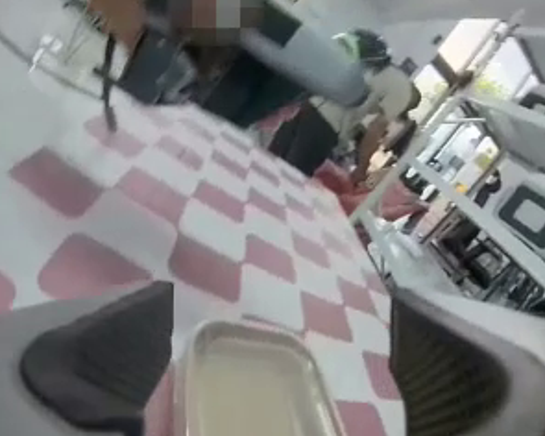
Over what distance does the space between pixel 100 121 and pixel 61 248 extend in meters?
0.251

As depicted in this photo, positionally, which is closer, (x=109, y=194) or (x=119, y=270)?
(x=119, y=270)

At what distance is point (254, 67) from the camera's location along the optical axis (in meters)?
0.179

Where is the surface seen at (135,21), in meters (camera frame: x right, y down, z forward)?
(-0.108, -0.144, 0.166)

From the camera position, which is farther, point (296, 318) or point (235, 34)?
point (296, 318)

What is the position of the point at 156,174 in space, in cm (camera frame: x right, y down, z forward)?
(-16.9, -5.8, 38.6)

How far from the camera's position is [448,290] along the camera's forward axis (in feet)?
4.334

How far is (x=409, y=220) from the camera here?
6.814 ft

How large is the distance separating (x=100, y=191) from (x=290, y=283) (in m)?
0.274

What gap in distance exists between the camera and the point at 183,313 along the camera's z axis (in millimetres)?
267

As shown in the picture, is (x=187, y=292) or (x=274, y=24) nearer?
(x=274, y=24)

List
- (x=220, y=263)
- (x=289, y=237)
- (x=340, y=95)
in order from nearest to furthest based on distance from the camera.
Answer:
(x=340, y=95) < (x=220, y=263) < (x=289, y=237)

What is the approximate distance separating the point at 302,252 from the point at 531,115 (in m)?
1.085

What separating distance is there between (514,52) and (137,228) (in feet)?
25.387

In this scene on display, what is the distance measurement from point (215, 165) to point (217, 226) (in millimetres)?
170

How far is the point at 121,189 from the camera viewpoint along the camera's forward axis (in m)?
0.321

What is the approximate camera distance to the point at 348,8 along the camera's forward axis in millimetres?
3796

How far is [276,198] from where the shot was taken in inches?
22.93

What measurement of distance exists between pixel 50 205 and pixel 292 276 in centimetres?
31.7

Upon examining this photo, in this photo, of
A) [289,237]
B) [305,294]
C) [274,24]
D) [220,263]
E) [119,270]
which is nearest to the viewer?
[274,24]

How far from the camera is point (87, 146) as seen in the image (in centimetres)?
32.8

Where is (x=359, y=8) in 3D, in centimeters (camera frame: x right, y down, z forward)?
(153.7, -356.5, 379.2)

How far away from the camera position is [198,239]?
13.91 inches
